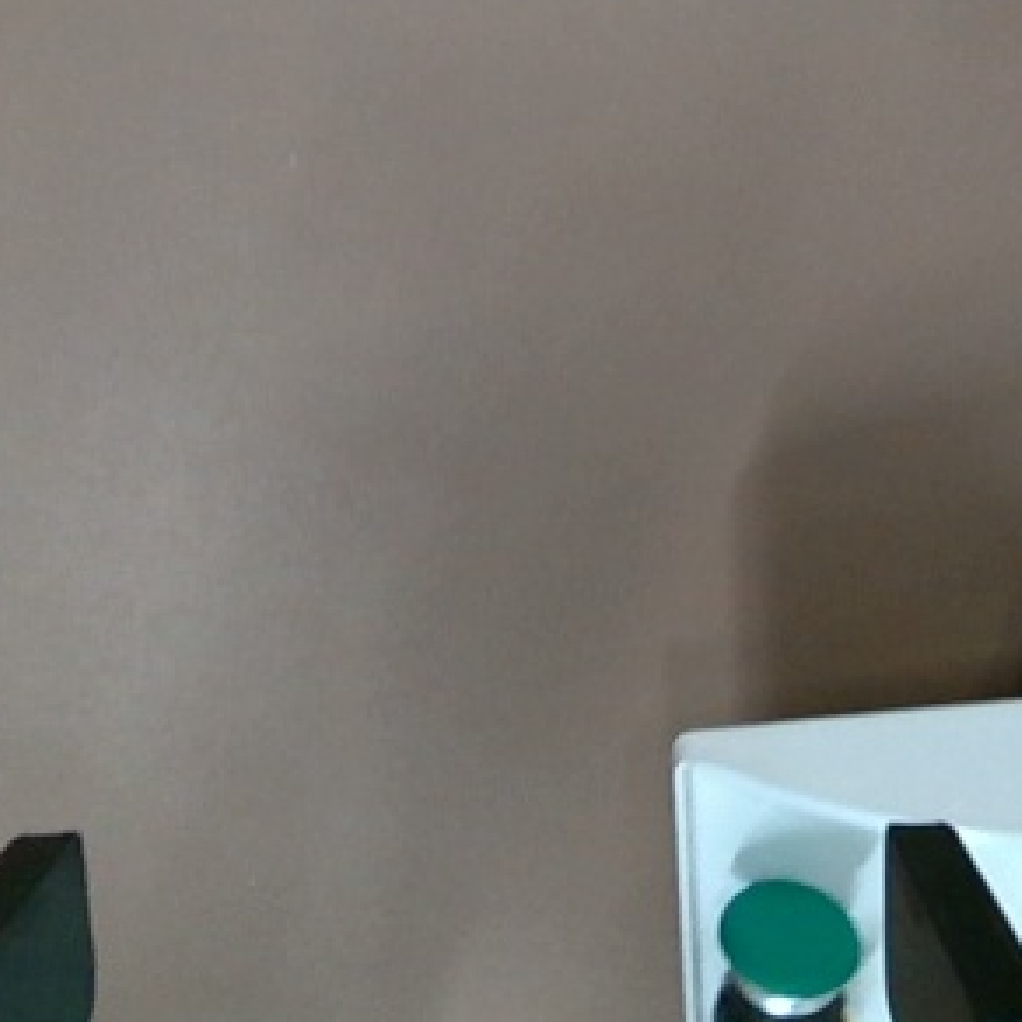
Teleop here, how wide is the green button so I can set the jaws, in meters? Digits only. 0.035
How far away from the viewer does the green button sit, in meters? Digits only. 0.362
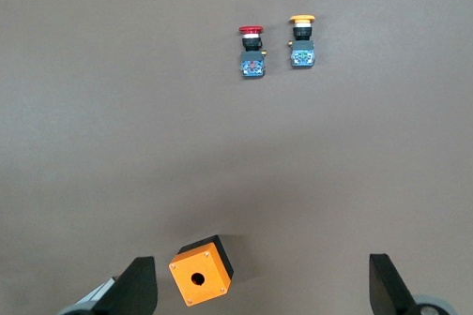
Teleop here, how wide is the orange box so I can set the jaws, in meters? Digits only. 0.089
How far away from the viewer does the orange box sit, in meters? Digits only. 0.572
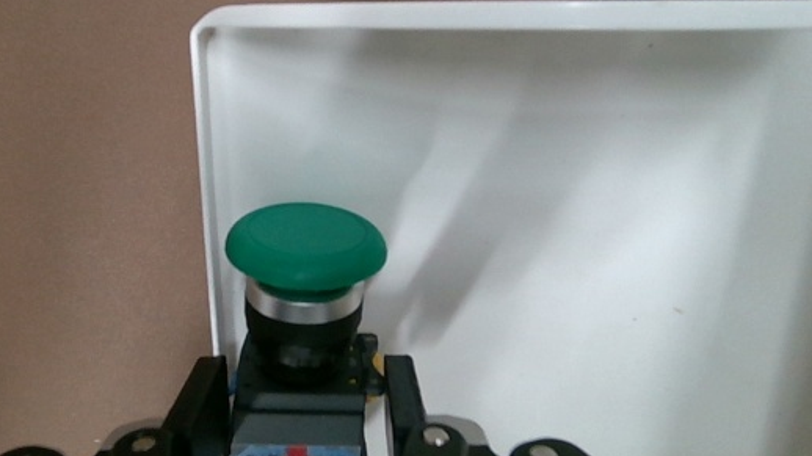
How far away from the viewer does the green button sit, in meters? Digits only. 0.135
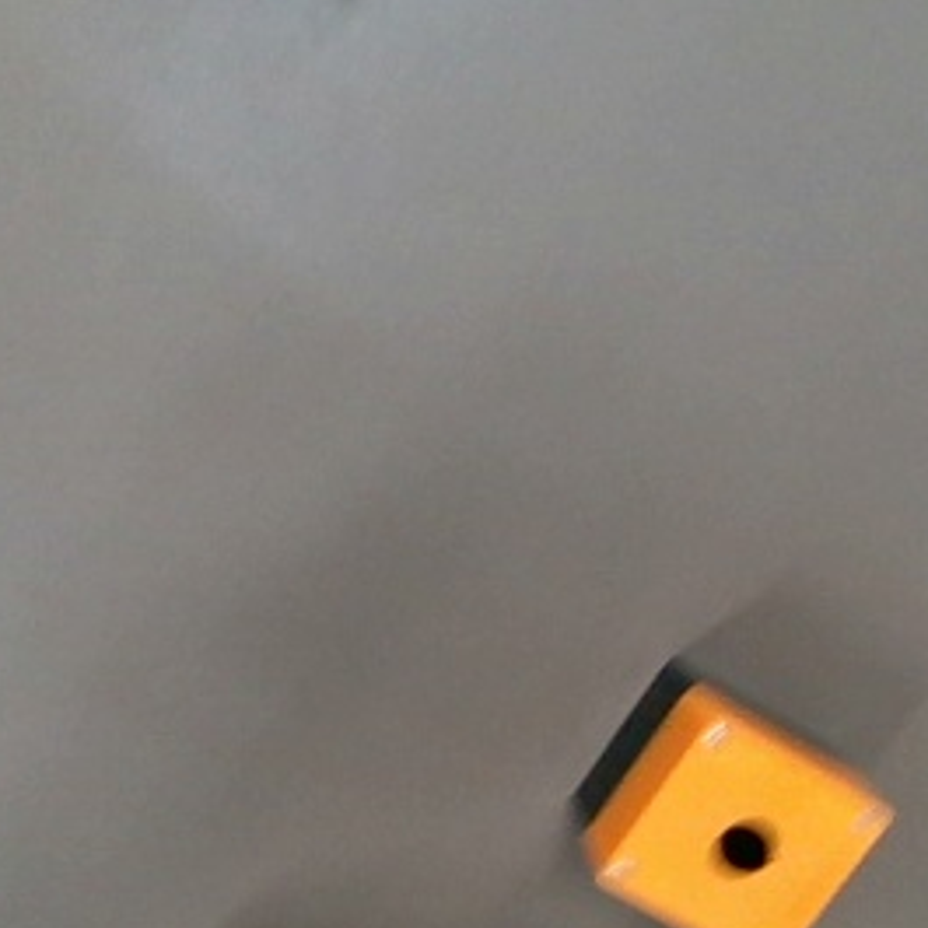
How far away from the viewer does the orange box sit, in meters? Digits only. 0.489
